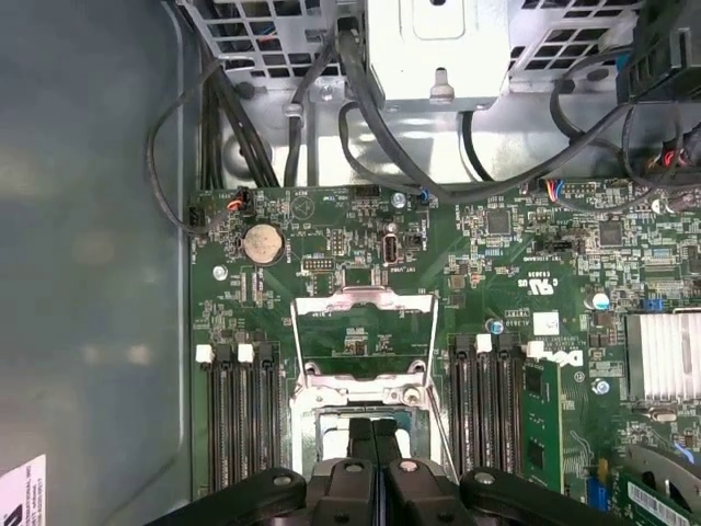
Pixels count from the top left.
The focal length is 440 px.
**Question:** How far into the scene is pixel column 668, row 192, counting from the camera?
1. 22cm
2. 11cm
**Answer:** 1

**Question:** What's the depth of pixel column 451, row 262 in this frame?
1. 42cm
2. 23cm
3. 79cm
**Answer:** 2

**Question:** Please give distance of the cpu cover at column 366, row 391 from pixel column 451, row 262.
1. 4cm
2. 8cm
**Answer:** 2

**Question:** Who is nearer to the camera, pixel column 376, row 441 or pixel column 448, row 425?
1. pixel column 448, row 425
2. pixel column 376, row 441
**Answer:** 2

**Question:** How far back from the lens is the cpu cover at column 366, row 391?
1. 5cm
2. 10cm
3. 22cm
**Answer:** 3

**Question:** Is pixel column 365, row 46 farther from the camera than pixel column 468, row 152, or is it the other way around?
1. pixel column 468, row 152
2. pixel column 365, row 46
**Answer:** 1

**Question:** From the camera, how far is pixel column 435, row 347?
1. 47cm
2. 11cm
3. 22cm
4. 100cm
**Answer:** 3

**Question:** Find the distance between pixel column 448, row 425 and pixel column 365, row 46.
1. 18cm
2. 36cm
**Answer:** 1

